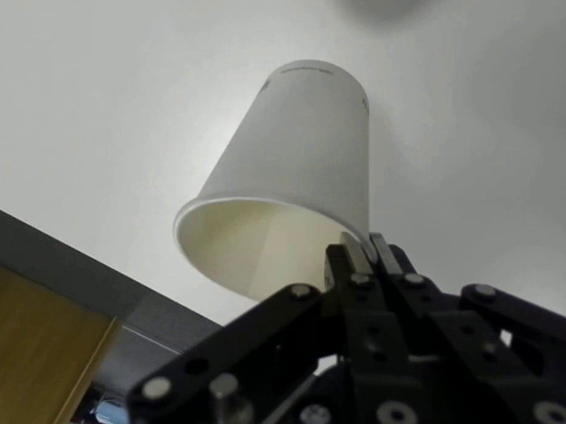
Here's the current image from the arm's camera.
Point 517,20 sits 19.4 centimeters from the camera.
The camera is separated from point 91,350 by 274.5 centimeters.
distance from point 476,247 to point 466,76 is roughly 14.5 centimeters
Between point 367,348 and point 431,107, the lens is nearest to point 367,348.
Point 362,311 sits 10.3 centimeters from the camera.
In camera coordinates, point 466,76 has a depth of 22.1 centimeters.
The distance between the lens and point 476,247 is 31.5 centimeters.
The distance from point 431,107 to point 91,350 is 300.6 centimeters.
